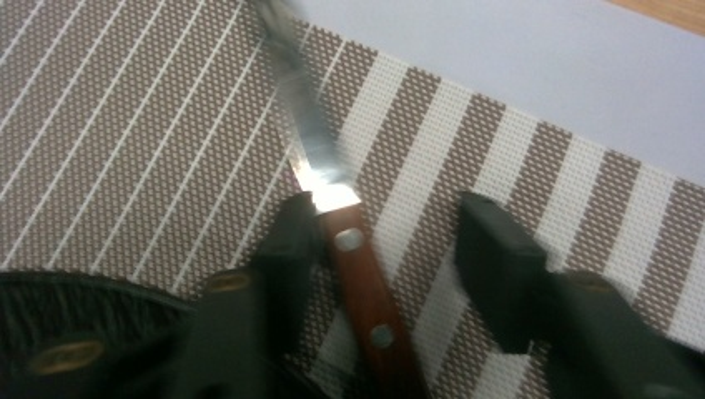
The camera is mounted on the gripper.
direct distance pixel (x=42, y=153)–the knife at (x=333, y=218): 9.9 centimetres
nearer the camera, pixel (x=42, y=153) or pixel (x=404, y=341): pixel (x=404, y=341)
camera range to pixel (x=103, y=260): 10.9 centimetres
